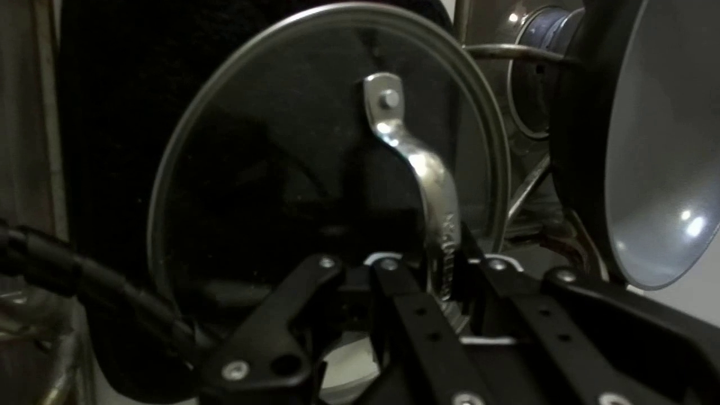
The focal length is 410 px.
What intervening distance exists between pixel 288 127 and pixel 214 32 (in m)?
0.042

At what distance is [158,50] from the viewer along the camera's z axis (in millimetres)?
139

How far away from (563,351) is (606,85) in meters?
0.139

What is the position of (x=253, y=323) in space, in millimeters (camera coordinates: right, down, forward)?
(-26, 29, 99)

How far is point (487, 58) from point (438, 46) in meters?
0.056

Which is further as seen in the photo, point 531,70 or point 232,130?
point 531,70

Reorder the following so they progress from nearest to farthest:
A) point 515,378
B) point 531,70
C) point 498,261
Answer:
point 515,378 < point 498,261 < point 531,70

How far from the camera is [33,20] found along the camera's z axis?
12.9 centimetres

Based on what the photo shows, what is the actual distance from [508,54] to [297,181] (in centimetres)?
12.5

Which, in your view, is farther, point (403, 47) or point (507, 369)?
point (403, 47)

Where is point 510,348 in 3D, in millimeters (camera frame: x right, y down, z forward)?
(33, 33, 93)

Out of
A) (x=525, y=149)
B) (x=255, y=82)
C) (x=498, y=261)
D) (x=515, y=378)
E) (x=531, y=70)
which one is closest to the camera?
(x=515, y=378)

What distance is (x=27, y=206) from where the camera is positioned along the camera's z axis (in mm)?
141

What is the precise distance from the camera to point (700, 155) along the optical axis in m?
0.291

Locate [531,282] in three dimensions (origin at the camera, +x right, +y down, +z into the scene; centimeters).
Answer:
(4.9, 2.3, 12.0)

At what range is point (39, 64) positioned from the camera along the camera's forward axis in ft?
0.430

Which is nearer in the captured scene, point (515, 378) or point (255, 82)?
point (515, 378)

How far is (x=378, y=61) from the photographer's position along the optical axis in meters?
0.165

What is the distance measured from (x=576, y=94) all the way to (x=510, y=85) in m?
0.077

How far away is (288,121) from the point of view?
0.160m

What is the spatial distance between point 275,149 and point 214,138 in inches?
0.91

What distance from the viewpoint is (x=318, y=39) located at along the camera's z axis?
153 mm

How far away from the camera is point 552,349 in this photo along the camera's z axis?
83 mm
